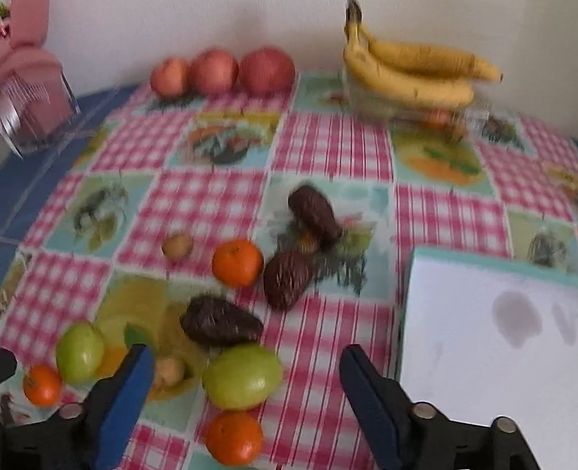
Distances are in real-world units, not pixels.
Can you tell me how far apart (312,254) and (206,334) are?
0.353 ft

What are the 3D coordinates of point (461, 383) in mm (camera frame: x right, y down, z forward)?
(128, 99, 179)

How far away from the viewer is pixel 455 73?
30.7 centimetres

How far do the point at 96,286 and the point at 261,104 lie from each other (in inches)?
12.18

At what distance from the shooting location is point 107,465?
0.171ft

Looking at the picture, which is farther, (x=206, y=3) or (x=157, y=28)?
(x=157, y=28)

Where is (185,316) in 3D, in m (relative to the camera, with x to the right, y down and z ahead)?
(-0.069, 0.054, 0.194)

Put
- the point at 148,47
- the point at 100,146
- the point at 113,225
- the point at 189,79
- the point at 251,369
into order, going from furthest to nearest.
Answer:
the point at 148,47, the point at 189,79, the point at 100,146, the point at 113,225, the point at 251,369

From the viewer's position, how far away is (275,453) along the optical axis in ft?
0.533

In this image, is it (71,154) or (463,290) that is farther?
(71,154)

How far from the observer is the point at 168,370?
0.179 meters

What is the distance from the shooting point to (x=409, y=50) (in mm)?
305

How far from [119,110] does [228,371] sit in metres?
0.466

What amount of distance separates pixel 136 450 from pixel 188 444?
40 mm

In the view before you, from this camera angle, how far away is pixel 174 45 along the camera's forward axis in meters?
0.445

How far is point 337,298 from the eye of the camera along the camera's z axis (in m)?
0.227

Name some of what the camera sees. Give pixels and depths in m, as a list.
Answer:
- round green fruit (243, 376): 0.164 m

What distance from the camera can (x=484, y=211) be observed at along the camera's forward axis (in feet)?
0.868
